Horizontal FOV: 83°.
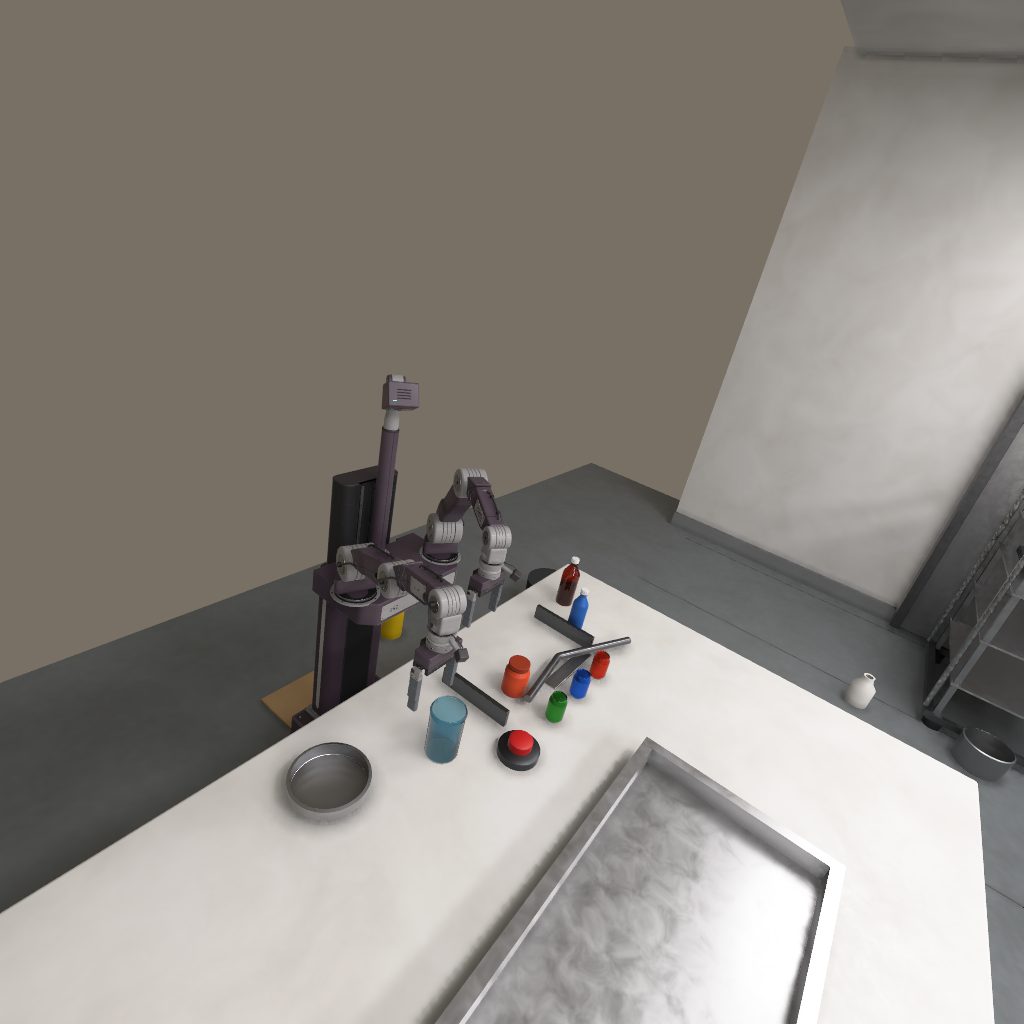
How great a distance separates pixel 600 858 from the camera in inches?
50.94

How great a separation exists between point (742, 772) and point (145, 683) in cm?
238.7

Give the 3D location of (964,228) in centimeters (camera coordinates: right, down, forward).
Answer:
(280.6, -175.8, 355.9)

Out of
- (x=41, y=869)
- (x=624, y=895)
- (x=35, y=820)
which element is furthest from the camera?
(x=35, y=820)

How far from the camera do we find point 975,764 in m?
2.97

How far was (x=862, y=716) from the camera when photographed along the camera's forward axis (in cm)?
324.5

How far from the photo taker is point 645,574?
4.22m

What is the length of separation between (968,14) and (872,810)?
12.615ft

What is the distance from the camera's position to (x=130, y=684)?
8.043 ft

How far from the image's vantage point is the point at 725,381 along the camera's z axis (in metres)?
4.61

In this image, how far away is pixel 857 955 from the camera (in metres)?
1.24

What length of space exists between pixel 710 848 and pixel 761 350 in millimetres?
3925

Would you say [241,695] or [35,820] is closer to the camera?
[35,820]

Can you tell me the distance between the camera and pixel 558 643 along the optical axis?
2.00 metres

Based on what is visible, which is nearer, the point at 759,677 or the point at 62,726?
the point at 759,677

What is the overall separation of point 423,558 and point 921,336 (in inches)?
148.78

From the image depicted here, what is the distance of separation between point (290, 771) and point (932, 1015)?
143.2 centimetres

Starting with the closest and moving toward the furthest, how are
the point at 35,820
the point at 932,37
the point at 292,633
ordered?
the point at 35,820
the point at 292,633
the point at 932,37

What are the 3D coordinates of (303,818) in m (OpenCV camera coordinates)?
(-0.460, 0.676, 1.266)

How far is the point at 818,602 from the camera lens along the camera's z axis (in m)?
4.37

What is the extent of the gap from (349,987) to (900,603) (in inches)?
176.52

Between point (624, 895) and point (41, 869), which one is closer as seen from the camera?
point (624, 895)

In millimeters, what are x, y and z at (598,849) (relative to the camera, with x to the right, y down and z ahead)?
(198, 772, 1312)
